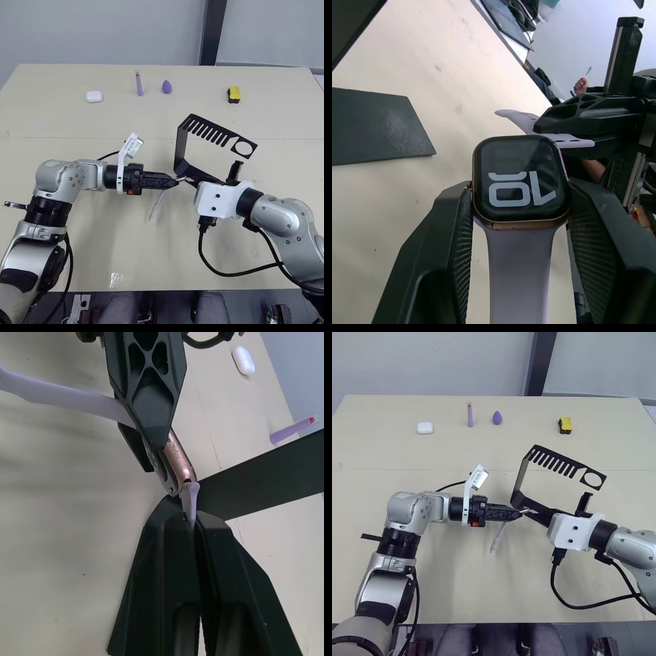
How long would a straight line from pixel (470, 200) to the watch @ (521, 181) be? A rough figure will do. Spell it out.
Two centimetres
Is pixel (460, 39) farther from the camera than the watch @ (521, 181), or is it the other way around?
Pixel (460, 39)
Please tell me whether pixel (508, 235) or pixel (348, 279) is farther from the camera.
Pixel (348, 279)
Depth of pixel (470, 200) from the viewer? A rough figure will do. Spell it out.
Nine centimetres
